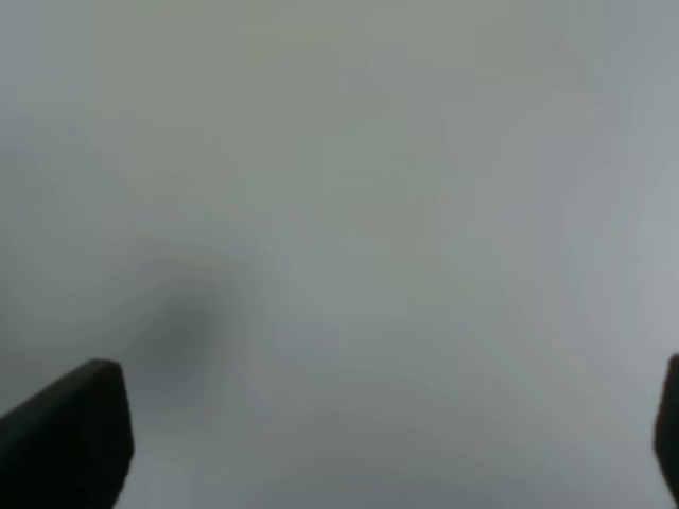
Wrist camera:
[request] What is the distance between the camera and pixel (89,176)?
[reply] 272 mm.
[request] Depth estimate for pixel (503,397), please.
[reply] 258 mm.
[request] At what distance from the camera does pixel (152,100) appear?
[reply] 274 mm.
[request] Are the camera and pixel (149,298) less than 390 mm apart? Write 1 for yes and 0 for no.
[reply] 1
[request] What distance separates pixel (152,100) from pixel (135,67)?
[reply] 16 mm.
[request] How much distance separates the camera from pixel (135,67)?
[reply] 275 mm.
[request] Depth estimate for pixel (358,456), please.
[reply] 257 mm.
